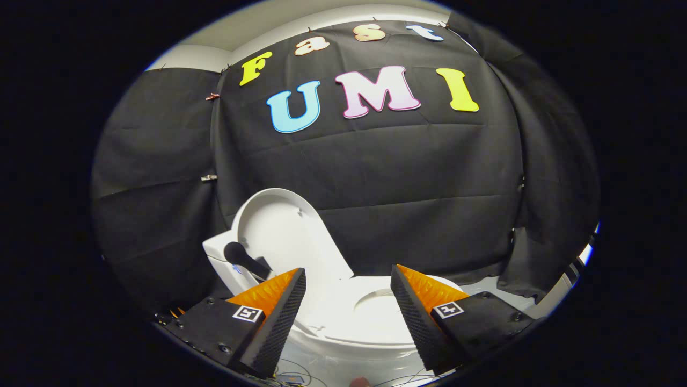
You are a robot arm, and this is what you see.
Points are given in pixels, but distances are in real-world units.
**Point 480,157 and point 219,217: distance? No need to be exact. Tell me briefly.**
Going straight from point 480,157 to point 219,217 covers 151 cm.

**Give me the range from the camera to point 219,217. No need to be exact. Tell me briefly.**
The distance from the camera to point 219,217 is 91 cm.

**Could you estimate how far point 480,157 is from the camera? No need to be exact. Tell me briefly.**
Point 480,157 sits 62 cm from the camera.

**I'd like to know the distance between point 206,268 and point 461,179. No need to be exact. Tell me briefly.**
distance from point 206,268 to point 461,179 is roughly 157 cm

